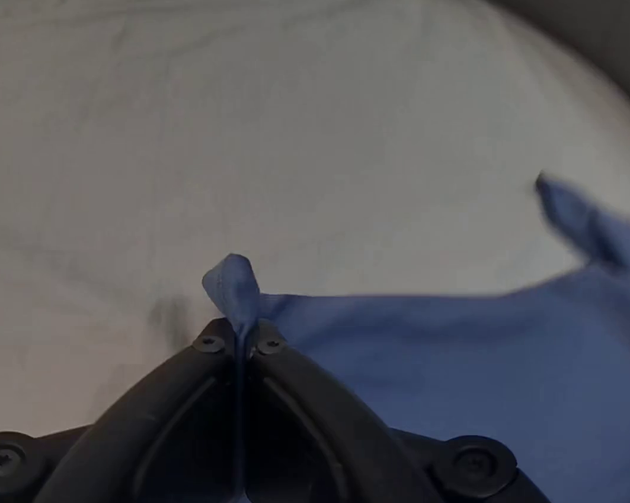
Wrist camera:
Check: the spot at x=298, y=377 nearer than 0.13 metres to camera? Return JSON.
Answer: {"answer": true}
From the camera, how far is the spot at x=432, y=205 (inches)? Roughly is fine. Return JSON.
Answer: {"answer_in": 9}
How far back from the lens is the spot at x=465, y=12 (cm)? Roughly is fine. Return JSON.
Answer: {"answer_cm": 59}
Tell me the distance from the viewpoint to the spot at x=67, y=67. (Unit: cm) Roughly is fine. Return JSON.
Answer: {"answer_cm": 25}
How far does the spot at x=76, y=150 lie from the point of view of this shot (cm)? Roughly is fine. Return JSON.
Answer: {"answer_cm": 20}
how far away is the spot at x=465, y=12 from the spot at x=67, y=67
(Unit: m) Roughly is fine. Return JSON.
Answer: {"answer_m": 0.78}
